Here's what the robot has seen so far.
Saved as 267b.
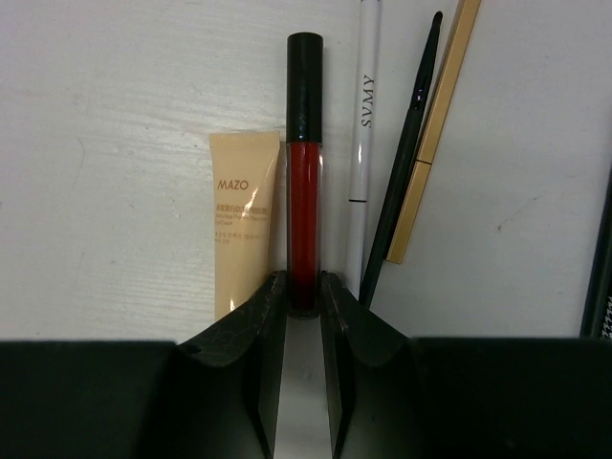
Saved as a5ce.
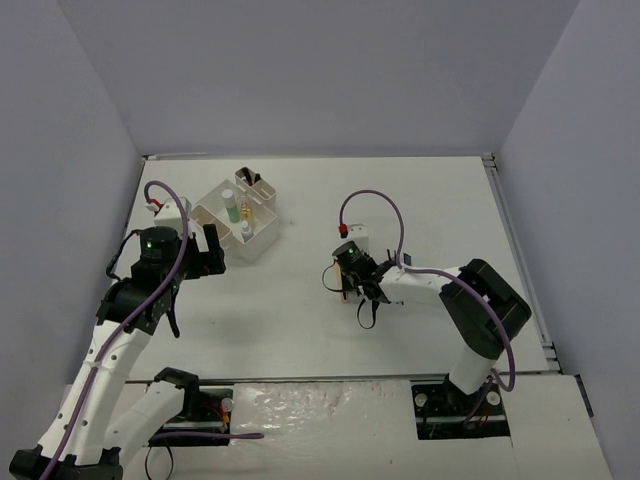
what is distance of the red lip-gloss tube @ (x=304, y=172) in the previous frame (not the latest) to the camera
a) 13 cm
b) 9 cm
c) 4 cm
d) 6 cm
a
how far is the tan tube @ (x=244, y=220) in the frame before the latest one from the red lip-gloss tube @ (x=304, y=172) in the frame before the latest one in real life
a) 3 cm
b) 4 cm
a
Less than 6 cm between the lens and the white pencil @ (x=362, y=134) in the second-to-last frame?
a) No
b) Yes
a
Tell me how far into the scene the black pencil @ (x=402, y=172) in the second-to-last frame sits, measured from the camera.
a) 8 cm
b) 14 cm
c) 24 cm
b
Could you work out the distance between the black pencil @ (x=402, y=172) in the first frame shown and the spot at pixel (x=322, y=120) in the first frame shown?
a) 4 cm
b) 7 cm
a
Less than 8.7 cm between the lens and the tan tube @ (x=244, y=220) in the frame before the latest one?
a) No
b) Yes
a
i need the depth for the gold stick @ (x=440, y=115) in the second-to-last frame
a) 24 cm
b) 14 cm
b
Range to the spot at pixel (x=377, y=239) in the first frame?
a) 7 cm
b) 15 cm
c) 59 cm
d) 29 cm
b
